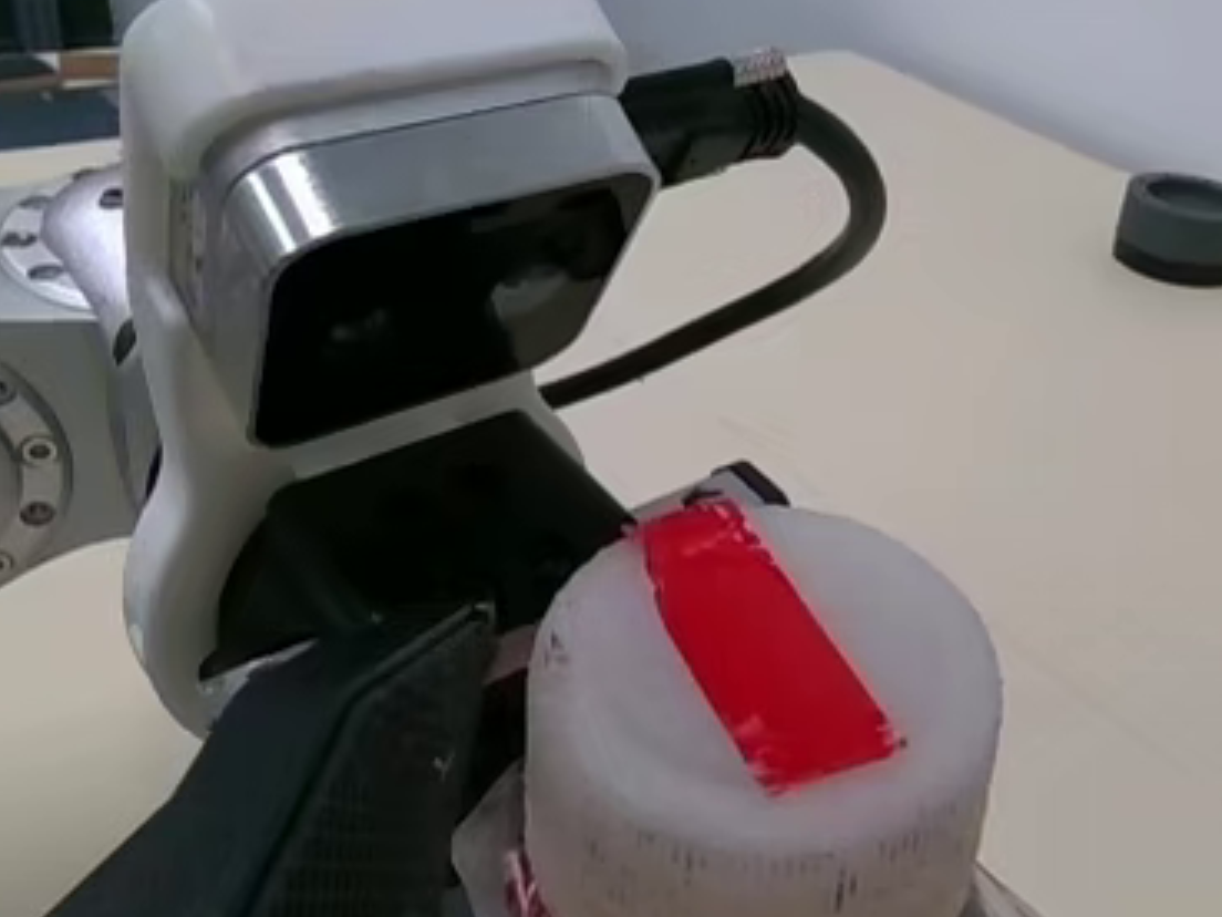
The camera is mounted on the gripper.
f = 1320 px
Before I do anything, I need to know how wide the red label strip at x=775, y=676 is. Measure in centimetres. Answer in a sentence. The breadth of the red label strip at x=775, y=676 is about 1.1 centimetres.
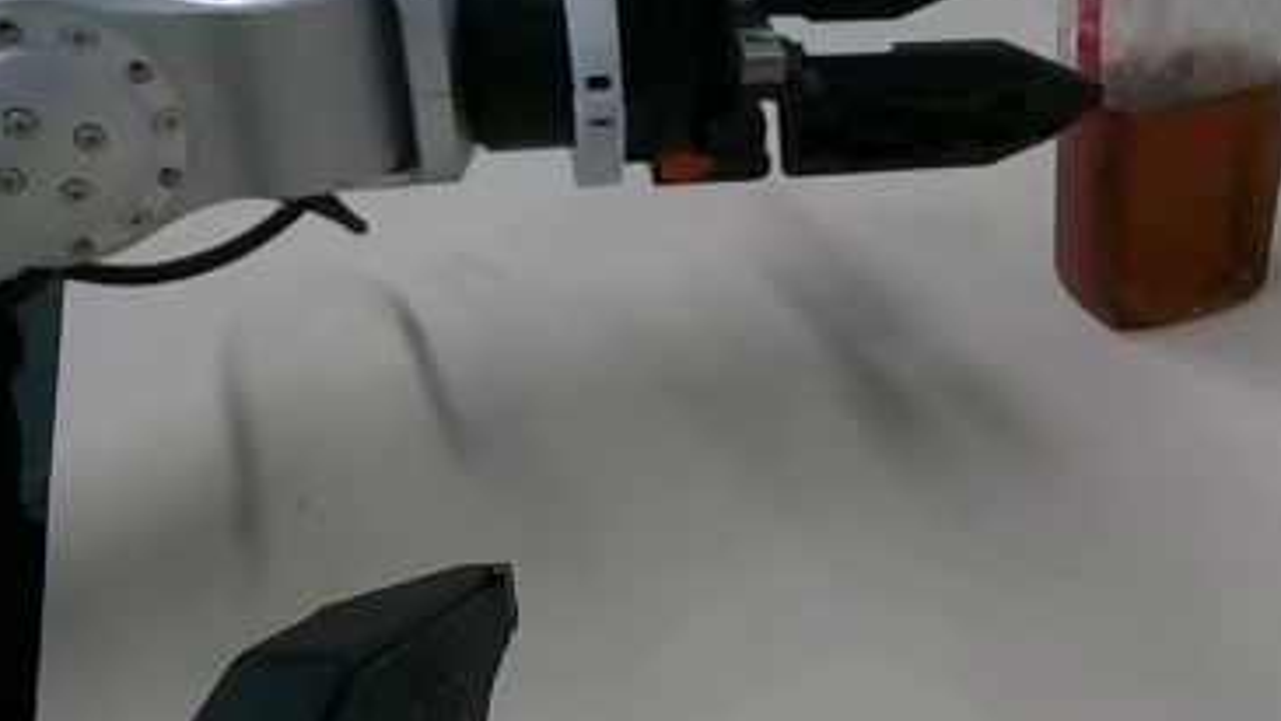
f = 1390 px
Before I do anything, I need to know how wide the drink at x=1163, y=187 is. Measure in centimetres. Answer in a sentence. The breadth of the drink at x=1163, y=187 is about 5.8 centimetres.
